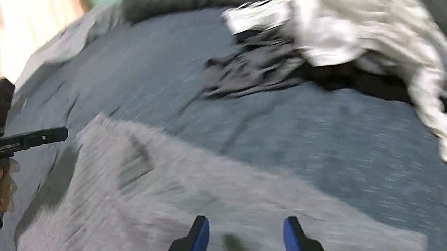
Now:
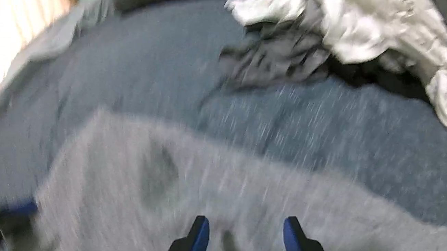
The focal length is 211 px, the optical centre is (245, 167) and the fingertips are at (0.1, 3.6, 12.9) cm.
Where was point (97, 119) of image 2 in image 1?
[97, 123]
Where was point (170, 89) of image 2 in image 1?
[160, 96]
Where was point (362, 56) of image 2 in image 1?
[335, 59]
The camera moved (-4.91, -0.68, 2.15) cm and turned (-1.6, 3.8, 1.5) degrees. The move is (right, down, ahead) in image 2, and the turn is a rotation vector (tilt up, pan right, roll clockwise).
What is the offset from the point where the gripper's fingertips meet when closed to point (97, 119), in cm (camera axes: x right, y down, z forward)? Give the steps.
In image 1: (97, 123)
Lens distortion: too large to triangulate
Depth ≈ 20.3 cm
Right of the camera ≈ -17.9 cm
Down from the camera ≈ -5.8 cm
From the fingertips = (right, down, depth) - fingertips = (-17.9, -5.8, 20.3) - (0.1, 3.6, 12.9) = (-18.0, -9.4, 7.4) cm
Between the fingers? no
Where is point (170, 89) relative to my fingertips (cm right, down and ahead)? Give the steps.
In image 1: (160, 96)
Lens distortion: too large to triangulate
Depth ≈ 24.1 cm
Right of the camera ≈ -9.5 cm
Down from the camera ≈ -9.9 cm
From the fingertips = (right, down, depth) - fingertips = (-9.5, -9.9, 24.1) - (0.1, 3.6, 12.9) = (-9.6, -13.5, 11.2) cm
Between the fingers? no
